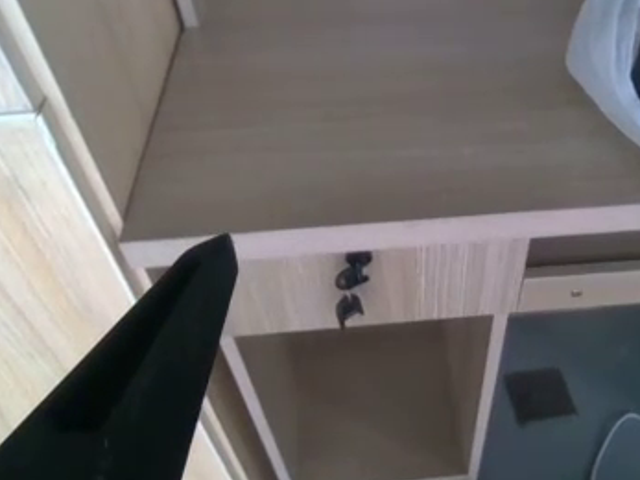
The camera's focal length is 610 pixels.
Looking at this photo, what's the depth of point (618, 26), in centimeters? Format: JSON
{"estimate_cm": 48.0}
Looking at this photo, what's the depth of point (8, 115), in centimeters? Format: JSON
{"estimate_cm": 39.0}
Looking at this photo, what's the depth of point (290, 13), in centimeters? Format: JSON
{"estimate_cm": 68.4}
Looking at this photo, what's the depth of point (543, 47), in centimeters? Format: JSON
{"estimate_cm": 60.6}
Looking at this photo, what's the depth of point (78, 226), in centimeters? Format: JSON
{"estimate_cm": 45.3}
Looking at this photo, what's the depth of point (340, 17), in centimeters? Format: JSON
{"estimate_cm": 67.1}
